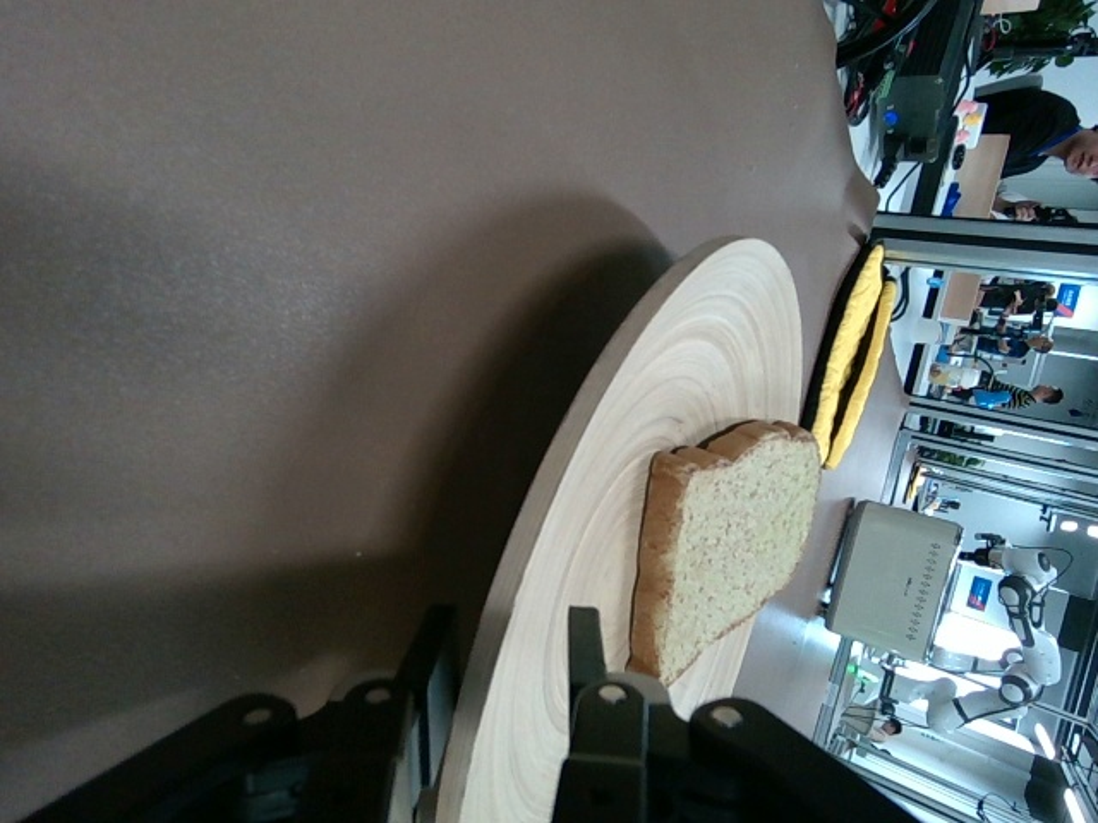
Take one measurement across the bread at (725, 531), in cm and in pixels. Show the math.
Real size ≈ 11.4 cm
Opposite edges: (709, 646), (741, 422)
Size in pixels = sqrt((741 - 709)^2 + (646 - 422)^2) = 226 px
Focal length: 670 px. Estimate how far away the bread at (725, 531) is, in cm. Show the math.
Distance from the camera = focal length * real size / size in pixels = 670 * 11.4 / 226 = 33.8 cm
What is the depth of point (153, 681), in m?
0.133
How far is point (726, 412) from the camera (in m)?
0.322
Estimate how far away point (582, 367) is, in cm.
25.4
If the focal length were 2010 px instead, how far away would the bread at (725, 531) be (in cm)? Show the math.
Distance from the camera = focal length * real size / size in pixels = 2010 * 11.4 / 226 = 101.4 cm
